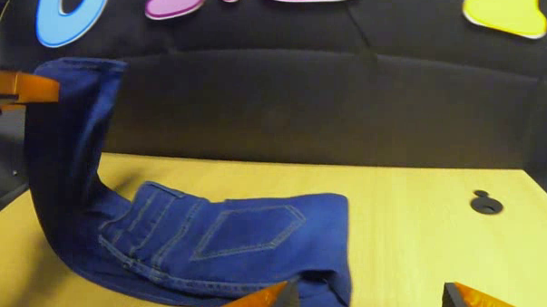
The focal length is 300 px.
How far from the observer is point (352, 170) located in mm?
488

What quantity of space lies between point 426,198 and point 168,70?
0.504 m

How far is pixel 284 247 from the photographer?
0.948 ft

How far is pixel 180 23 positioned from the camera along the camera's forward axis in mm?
435

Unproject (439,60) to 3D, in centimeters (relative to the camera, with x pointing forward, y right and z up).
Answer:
(35.7, 23.5, 16.3)

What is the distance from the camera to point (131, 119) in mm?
587

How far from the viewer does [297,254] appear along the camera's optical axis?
27.4cm

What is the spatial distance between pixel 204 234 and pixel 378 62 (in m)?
0.358

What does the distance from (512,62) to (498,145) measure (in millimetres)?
171

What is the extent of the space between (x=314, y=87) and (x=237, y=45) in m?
0.147

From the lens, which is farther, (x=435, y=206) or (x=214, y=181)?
(x=214, y=181)

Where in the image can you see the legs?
(68,136)

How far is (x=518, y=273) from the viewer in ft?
0.687

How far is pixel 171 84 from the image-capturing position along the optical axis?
0.505m

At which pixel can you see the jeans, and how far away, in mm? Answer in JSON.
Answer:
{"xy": [218, 241], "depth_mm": 324}

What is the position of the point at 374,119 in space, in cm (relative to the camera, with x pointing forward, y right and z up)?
(43.9, 15.8, 6.4)

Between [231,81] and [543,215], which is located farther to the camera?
[231,81]

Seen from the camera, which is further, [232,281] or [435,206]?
[435,206]

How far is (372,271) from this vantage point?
27.6cm

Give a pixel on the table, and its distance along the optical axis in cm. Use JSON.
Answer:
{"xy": [417, 227], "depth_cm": 32.7}
